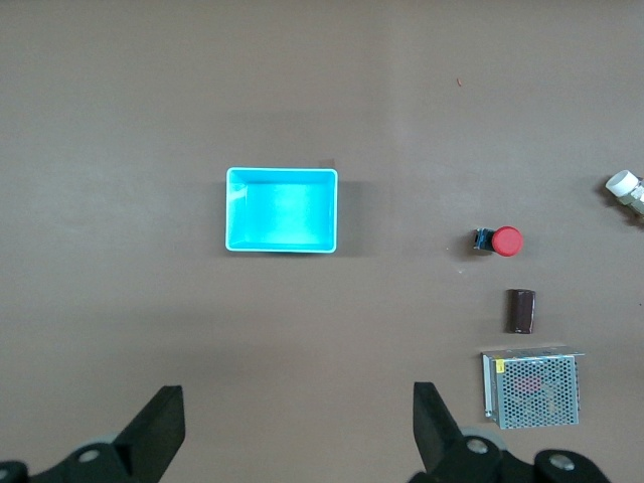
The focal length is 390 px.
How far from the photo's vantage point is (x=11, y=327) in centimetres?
59.0

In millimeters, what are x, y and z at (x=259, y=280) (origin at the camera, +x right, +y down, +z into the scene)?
(-98, 51, 578)

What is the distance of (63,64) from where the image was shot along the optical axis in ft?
1.868

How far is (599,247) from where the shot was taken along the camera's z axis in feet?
1.851

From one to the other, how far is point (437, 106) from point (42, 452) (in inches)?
31.22

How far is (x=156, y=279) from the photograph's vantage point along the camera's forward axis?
582mm

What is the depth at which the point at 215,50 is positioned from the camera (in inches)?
22.18

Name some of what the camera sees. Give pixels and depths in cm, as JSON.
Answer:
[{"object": "button", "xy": [505, 242], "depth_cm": 50.1}, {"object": "box", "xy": [282, 209], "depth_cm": 57.7}]

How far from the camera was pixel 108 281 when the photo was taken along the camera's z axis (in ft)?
1.915

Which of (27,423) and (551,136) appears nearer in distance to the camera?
(551,136)

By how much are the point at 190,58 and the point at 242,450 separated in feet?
1.933

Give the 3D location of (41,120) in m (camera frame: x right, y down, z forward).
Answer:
(-0.421, -0.187, 0.574)

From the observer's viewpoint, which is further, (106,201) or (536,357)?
(106,201)

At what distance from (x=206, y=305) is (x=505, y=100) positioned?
529mm

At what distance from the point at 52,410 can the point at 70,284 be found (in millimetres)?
198

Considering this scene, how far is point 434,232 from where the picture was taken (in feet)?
1.866

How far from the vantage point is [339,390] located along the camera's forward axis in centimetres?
58.3
